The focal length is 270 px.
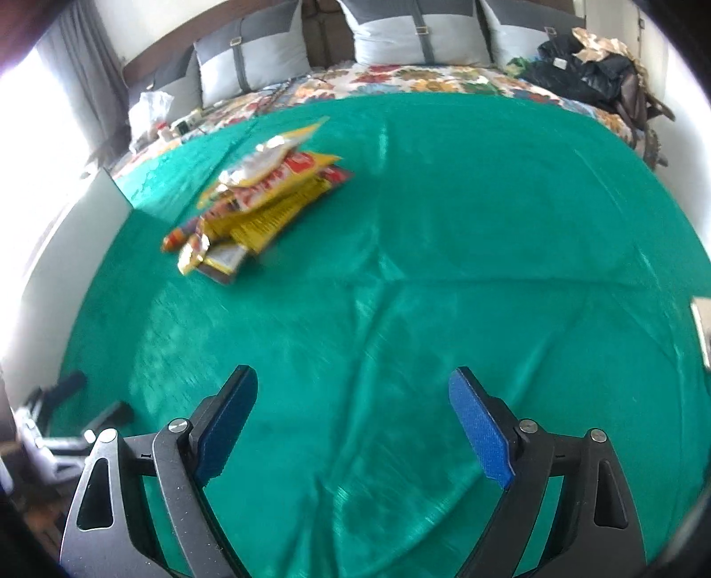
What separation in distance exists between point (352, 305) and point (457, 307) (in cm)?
6.1

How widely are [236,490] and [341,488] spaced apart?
2.37 inches

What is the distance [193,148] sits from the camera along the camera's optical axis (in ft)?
1.35

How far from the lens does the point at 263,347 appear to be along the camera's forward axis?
15.8 cm

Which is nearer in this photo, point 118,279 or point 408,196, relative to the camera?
point 408,196

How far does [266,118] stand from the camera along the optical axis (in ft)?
1.30

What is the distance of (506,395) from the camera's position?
4.55 inches

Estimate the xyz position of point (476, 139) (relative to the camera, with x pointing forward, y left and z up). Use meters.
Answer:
(0.243, -0.137, 0.170)

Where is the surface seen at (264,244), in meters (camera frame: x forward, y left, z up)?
(0.195, 0.065, 0.037)

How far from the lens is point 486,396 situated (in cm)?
8.2

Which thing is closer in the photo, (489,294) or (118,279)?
(489,294)

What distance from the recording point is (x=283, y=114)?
38.6 centimetres

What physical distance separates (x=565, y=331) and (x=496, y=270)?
0.193 feet

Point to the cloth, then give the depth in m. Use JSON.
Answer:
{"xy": [444, 267], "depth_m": 0.163}

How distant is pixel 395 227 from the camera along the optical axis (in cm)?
18.9

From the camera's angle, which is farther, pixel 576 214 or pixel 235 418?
pixel 576 214

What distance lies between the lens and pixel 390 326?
15.0 centimetres

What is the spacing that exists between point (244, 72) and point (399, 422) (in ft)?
4.27
